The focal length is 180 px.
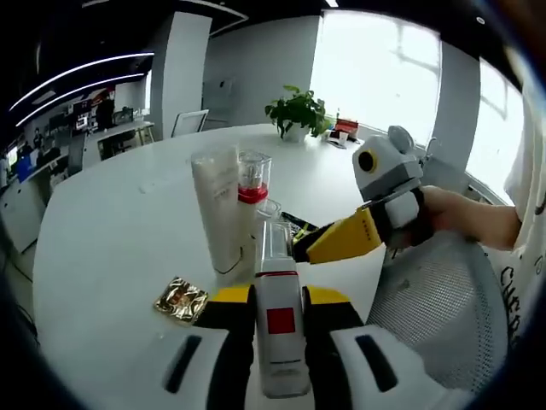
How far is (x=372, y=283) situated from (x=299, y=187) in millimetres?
336

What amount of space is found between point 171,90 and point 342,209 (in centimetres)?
285.2

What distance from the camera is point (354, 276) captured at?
0.865 feet

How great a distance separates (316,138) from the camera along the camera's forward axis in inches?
47.57

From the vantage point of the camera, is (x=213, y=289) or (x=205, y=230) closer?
(x=205, y=230)

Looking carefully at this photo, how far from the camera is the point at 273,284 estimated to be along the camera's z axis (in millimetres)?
97

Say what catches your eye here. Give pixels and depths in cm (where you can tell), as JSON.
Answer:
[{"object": "clear-capped bottle", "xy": [276, 290]}, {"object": "standing bottles", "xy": [230, 209], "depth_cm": 18.4}]

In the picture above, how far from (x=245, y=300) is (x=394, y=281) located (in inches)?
10.41

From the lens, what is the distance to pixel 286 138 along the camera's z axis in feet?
3.311

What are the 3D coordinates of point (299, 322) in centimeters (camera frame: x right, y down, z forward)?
(1.3, 6.6, 8.5)

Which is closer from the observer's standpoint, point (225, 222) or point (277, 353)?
point (277, 353)

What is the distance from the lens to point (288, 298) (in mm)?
92

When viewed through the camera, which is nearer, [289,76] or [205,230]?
[205,230]

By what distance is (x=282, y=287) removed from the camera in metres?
0.096

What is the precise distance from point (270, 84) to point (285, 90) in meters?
0.277

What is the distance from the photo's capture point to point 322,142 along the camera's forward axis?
3.747ft

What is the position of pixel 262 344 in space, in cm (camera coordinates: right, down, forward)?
(-0.8, 8.0, 7.9)

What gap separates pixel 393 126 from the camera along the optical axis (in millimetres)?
159
